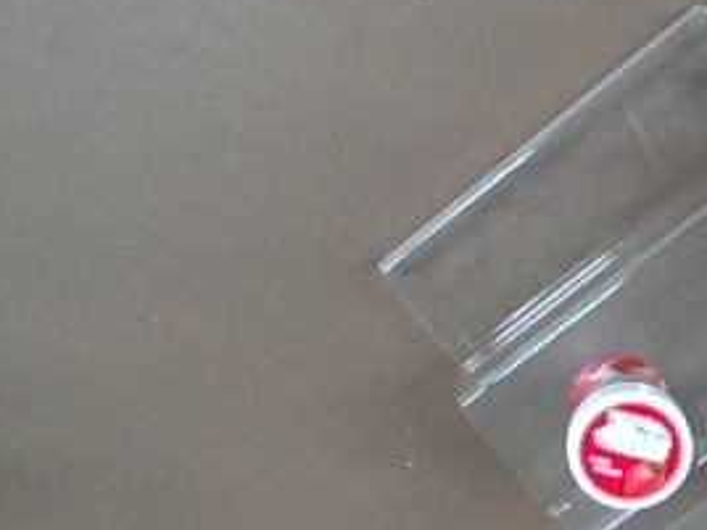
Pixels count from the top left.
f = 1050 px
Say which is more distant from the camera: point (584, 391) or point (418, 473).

point (418, 473)

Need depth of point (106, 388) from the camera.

about 0.647 meters

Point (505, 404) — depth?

about 0.545 meters

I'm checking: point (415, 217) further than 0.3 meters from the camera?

yep

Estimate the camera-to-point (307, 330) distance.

about 0.621 meters

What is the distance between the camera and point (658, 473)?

about 0.391 meters

